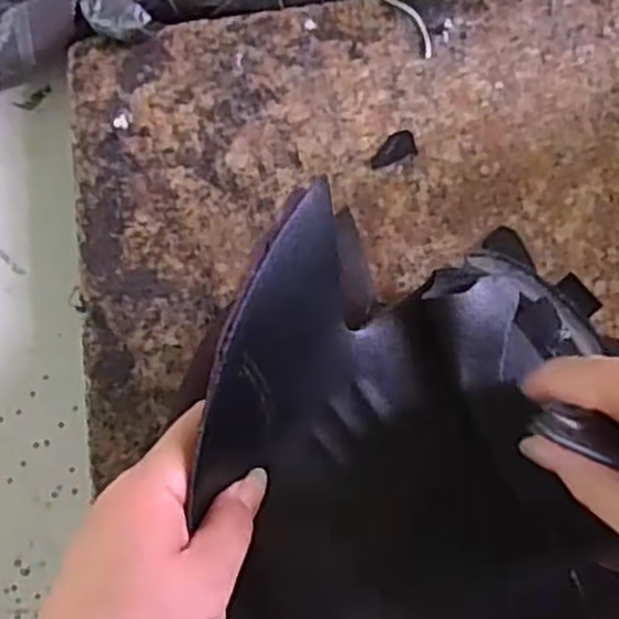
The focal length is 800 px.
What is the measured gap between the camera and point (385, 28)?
40.9cm

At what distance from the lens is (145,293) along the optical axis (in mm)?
385

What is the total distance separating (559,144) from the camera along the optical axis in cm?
38.4

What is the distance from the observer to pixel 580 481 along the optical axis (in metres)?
0.265

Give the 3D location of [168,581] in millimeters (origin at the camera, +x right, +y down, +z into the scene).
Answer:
(-46, 91, 259)

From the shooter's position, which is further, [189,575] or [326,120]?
[326,120]

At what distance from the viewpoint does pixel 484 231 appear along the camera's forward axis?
1.236ft

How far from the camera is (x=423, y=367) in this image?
0.331 meters

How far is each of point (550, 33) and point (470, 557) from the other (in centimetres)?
25.3

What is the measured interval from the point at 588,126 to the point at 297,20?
152mm

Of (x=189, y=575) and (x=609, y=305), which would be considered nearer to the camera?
(x=189, y=575)

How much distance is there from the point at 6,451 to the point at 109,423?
0.069 meters

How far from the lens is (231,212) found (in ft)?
1.287

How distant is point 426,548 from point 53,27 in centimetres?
31.7

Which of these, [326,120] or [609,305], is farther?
[326,120]

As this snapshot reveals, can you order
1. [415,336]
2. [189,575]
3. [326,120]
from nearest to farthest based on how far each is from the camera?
1. [189,575]
2. [415,336]
3. [326,120]

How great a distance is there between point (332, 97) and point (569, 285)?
14.9cm

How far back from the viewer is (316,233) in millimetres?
306

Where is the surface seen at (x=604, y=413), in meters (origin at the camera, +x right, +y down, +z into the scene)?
(0.097, 0.035, 0.257)

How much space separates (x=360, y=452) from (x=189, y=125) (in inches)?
7.27

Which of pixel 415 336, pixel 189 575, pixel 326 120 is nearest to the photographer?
pixel 189 575

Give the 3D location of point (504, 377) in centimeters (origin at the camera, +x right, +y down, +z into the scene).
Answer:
(8.0, 2.9, 32.3)

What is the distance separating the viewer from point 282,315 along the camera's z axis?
30.4 cm
